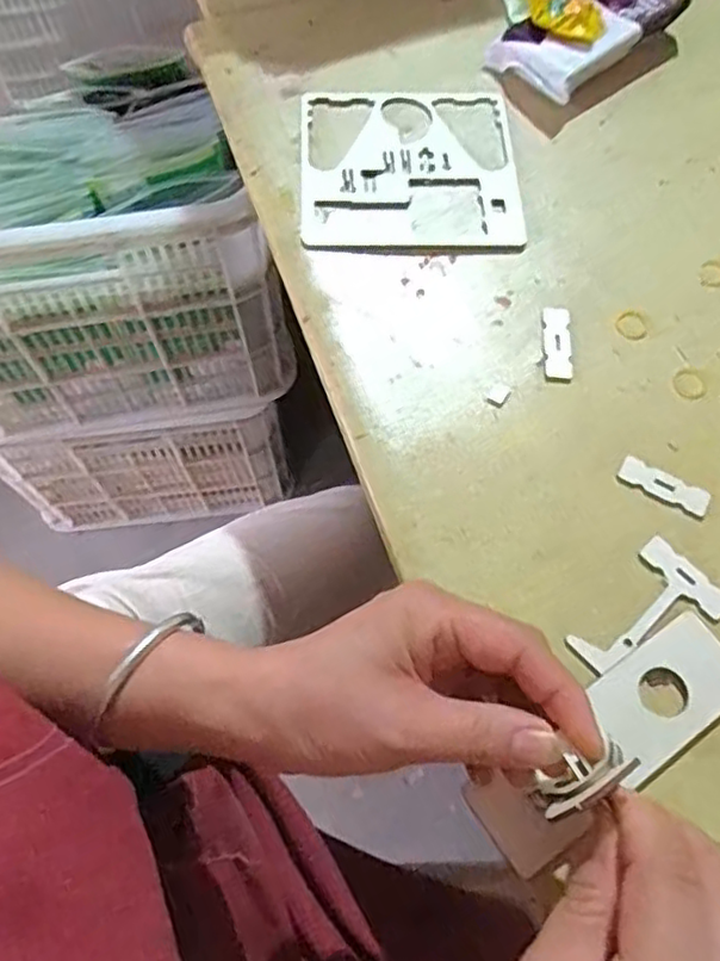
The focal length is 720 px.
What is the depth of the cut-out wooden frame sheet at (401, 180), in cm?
48.2
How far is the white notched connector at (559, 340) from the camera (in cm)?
42.8
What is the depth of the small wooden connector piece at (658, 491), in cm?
39.2
